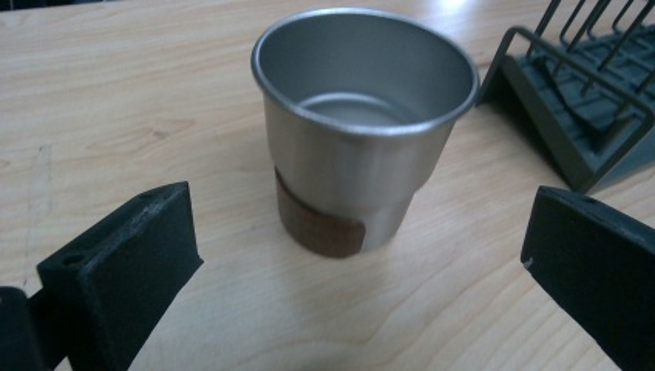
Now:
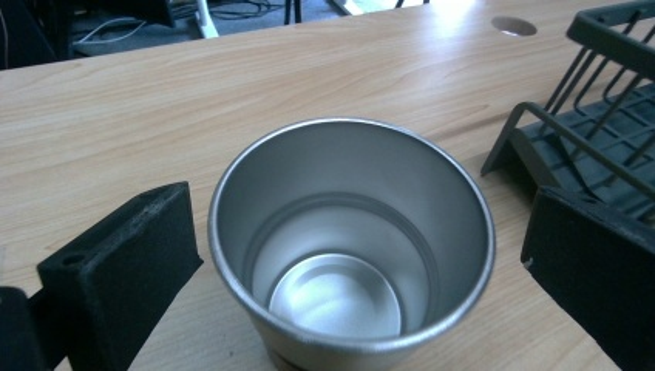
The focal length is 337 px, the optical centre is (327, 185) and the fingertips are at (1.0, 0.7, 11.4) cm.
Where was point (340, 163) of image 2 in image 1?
[350, 57]
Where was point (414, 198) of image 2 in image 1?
[414, 85]
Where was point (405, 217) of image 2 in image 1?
[406, 106]
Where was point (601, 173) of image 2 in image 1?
[581, 94]
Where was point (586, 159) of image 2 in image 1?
[568, 84]
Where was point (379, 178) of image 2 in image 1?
[384, 72]
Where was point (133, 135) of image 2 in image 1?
[158, 64]
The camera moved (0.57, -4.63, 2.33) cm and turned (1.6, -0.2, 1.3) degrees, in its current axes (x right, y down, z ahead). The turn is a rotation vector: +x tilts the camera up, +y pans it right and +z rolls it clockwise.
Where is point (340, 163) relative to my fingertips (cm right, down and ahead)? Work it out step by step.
Match in image 1: (350, 57)
Lens distortion: small
Without the rotation = (350, 57) rotated by (-1.6, 0.2, -1.3) degrees = (348, 67)
Parallax in y = 67 − 163 = -96 px
Pixels from centre = 67 − 185 = -118 px
Depth = (focal length × move down − pixels from centre × move ahead) ÷ parallax = (337 × (-4.63) − (-118) × 2.33) ÷ (-96) = (-1560.31 − (-274.94)) ÷ (-96) = -1285.37 ÷ (-96) = 13.4 cm
Right of the camera = (x − centre x) × depth ÷ focal length = (340 − 327) × 13.4 ÷ 337 = 0.5 cm
Down from the camera = (y − centre y) × depth ÷ focal length = (163 − 185) × 13.4 ÷ 337 = -0.9 cm
Offset = (right, down, depth) − fingertips = (0.5, -0.9, 13.4) − (1.0, 0.7, 11.4) = (-0.5, -1.6, 2.0) cm
Would the fingertips close on that exact spot? no
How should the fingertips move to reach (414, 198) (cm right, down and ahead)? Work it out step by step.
Match in image 1: (414, 85)
Lens distortion: small
Without the rotation = (414, 85) rotated by (-1.6, 0.2, -1.3) degrees = (412, 93)
Parallax in y = 93 − 198 = -105 px
Pixels from centre = 93 − 185 = -92 px
Depth = (focal length × move down − pixels from centre × move ahead) ÷ parallax = (337 × (-4.63) − (-92) × 2.33) ÷ (-105) = (-1560.31 − (-214.36)) ÷ (-105) = -1345.95 ÷ (-105) = 12.8 cm
Right of the camera = (x − centre x) × depth ÷ focal length = (414 − 327) × 12.8 ÷ 337 = 3.3 cm
Down from the camera = (y − centre y) × depth ÷ focal length = (198 − 185) × 12.8 ÷ 337 = 0.5 cm
Offset = (right, down, depth) − fingertips = (3.3, 0.5, 12.8) − (1.0, 0.7, 11.4) = (2.3, -0.2, 1.4) cm
Would the fingertips close on that exact spot? no
